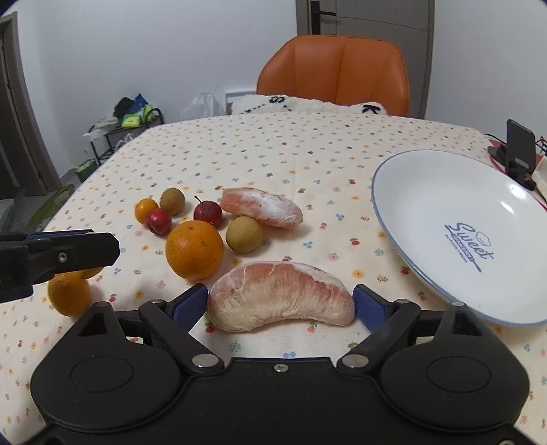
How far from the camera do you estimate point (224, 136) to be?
1.227ft

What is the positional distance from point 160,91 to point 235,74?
562 millimetres

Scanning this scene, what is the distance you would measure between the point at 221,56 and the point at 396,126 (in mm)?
1443

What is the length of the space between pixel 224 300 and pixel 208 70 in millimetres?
1709

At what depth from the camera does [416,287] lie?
0.519ft

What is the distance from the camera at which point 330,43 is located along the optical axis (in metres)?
0.640

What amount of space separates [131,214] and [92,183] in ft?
0.486

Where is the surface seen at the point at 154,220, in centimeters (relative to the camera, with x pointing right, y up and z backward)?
(-10.8, 0.5, -19.9)

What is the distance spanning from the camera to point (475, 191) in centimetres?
21.1

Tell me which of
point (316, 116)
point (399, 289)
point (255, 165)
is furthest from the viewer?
point (316, 116)

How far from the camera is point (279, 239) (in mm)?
201

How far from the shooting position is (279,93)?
0.721 metres

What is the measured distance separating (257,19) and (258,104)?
101.8cm

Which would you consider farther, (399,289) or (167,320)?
(399,289)

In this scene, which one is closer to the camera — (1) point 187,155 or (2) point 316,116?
(1) point 187,155

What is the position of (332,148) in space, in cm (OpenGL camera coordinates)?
(6.6, 10.3, -32.0)

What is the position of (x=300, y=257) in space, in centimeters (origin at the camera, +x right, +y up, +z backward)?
(1.4, -2.2, -18.6)

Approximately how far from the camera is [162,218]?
0.202 m

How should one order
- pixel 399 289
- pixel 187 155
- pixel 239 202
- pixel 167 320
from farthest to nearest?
pixel 187 155
pixel 239 202
pixel 399 289
pixel 167 320

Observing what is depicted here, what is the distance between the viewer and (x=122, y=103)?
1.408 meters

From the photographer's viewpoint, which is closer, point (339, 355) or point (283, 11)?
point (339, 355)

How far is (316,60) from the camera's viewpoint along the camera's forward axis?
665 mm

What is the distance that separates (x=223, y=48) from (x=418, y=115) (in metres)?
1.384
